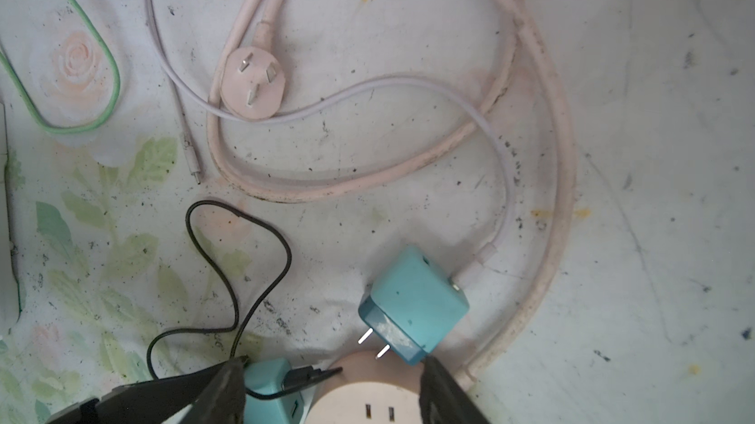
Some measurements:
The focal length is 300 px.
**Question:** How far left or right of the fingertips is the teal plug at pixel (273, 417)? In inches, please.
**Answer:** left 1.4

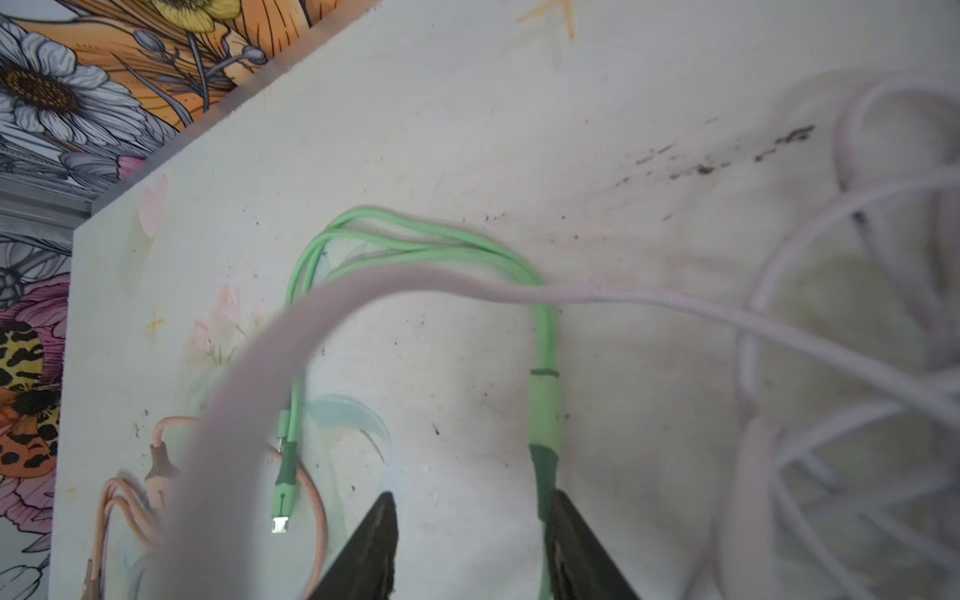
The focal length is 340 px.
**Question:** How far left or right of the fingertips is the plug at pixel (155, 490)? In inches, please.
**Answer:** left 6.8

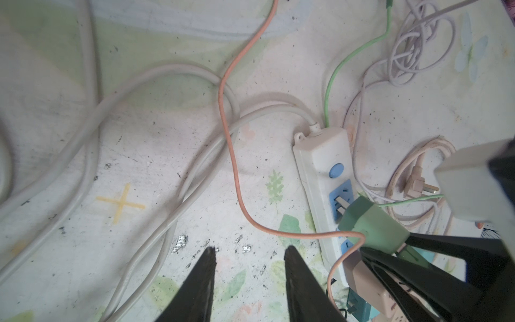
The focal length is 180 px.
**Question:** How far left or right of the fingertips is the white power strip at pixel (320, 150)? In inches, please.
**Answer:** right 2.8

